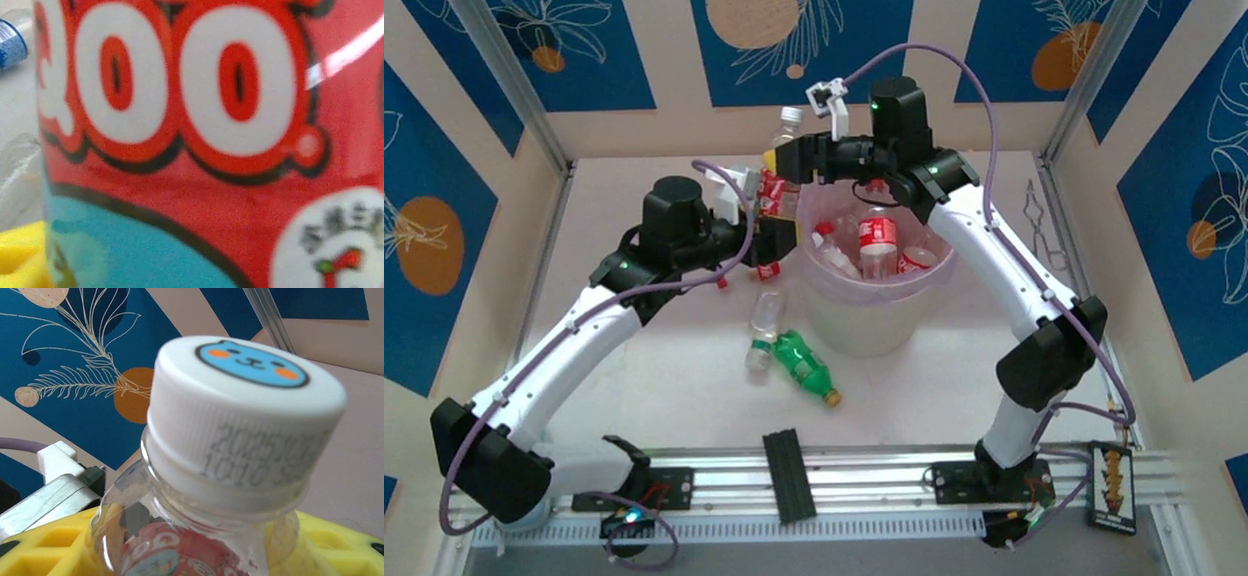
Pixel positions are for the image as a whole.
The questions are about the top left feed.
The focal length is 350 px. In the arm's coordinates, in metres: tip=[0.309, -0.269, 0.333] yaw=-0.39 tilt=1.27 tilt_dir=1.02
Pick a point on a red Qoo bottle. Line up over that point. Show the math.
Red Qoo bottle: at (229, 103)
Going straight down, the gripper lands at: (226, 222)
Offset right in the picture ≈ -0.023 m
Offset up in the picture ≈ -0.005 m (measured in the arm's xy plane; from this camera angle, the point appears above the landing spot)
Picture right, in the arm's axes = (cos(yaw), sin(yaw)) = (cos(-0.39), sin(-0.39)) = (0.925, -0.380)
Picture up, in the arm's axes = (-sin(yaw), cos(yaw)) = (0.380, 0.925)
Move = offset right × picture right + offset up × picture up = -0.023 × (0.925, -0.380) + (-0.005) × (0.380, 0.925) = (-0.023, 0.004) m
Goal = tip + move = (0.309, -0.269) + (-0.023, 0.004) = (0.286, -0.265) m
Distance to move = √((-0.023)² + 0.004²) = 0.023 m
Lined up to begin with (within 0.02 m)? 0.023 ≥ 0.02, so no
